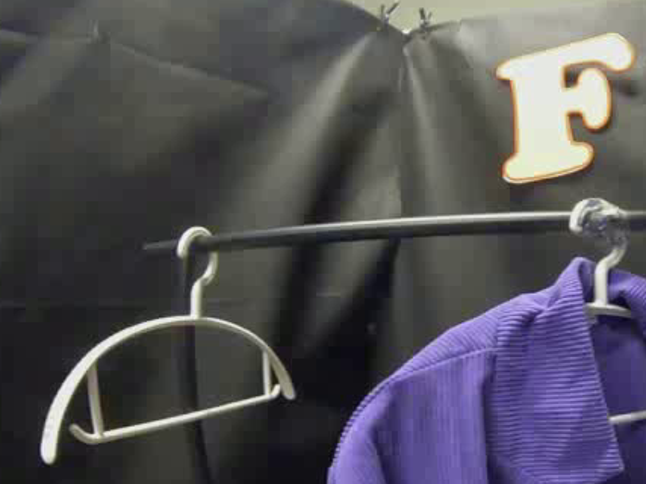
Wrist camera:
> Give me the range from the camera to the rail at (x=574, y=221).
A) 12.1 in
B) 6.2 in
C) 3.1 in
A)
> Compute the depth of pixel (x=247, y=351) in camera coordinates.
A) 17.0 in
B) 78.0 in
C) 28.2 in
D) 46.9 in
C)
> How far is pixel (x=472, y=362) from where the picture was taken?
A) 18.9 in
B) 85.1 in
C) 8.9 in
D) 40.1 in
C)
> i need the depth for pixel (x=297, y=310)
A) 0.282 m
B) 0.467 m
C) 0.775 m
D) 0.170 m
C)
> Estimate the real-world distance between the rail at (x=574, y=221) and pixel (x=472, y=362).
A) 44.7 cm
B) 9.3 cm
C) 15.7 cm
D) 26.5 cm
C)
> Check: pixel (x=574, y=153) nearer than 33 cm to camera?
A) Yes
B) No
B)
